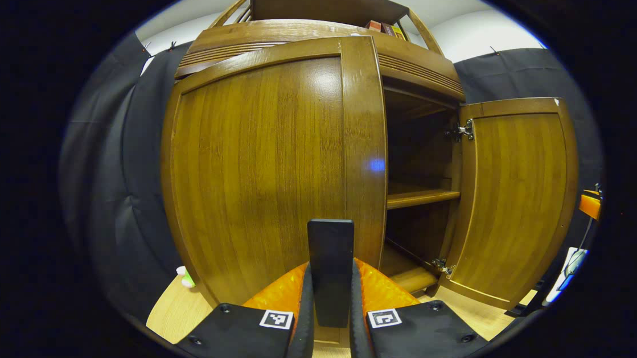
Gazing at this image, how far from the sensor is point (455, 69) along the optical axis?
272 mm

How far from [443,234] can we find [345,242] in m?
0.415

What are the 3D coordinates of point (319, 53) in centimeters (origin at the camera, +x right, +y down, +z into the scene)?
(-0.2, -14.3, 14.1)

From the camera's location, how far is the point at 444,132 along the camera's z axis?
34.6cm

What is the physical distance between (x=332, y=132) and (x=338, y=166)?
0.116ft

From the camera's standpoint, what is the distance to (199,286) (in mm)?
215

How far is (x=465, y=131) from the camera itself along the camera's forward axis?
0.280m

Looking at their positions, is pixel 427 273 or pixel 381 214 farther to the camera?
pixel 427 273

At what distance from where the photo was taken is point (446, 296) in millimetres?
341

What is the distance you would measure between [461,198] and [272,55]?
44.9 centimetres

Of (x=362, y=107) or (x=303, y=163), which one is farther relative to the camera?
(x=303, y=163)

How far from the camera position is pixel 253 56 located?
150 millimetres

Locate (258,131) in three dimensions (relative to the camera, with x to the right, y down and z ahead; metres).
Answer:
(-0.060, -0.053, 0.170)

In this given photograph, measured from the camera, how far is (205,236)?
0.653ft

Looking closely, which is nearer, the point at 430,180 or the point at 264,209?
the point at 264,209

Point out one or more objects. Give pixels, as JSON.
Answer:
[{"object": "cabinet", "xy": [317, 30]}]

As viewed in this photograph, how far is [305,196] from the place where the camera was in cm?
16.9

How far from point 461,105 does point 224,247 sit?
0.533 m
